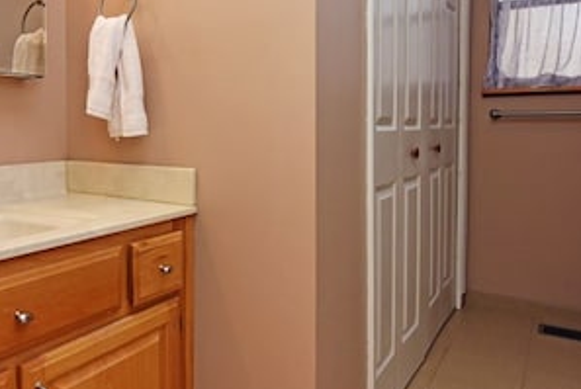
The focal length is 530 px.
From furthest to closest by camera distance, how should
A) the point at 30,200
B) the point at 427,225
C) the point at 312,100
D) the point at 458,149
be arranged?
1. the point at 458,149
2. the point at 427,225
3. the point at 30,200
4. the point at 312,100

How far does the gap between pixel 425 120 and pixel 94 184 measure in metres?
1.35

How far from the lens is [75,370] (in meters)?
1.12

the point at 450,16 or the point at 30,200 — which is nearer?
the point at 30,200

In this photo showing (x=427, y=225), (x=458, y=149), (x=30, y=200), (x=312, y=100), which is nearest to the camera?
(x=312, y=100)

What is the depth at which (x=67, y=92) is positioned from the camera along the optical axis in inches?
65.4

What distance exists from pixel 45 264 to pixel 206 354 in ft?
1.99

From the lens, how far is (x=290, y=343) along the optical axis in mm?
1365

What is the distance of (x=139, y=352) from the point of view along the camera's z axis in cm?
130

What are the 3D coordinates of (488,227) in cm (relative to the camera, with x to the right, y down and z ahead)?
(107, 17, 314)

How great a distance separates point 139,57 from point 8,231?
1.98 ft

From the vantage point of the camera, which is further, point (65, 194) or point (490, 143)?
point (490, 143)

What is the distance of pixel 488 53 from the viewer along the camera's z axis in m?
2.97

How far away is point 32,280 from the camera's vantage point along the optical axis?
994mm

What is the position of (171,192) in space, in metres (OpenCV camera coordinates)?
(-0.34, -0.01, 1.47)

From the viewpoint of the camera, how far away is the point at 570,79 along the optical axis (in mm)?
2829

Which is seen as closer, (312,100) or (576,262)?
(312,100)

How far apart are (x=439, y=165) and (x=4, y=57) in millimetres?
1888

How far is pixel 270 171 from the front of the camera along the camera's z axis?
52.3 inches

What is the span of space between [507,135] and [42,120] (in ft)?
7.93

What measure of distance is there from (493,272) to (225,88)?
2.30 metres

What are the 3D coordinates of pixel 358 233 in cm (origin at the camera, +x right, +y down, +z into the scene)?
(18, 10, 157)

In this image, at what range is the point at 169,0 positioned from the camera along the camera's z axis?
1407 millimetres
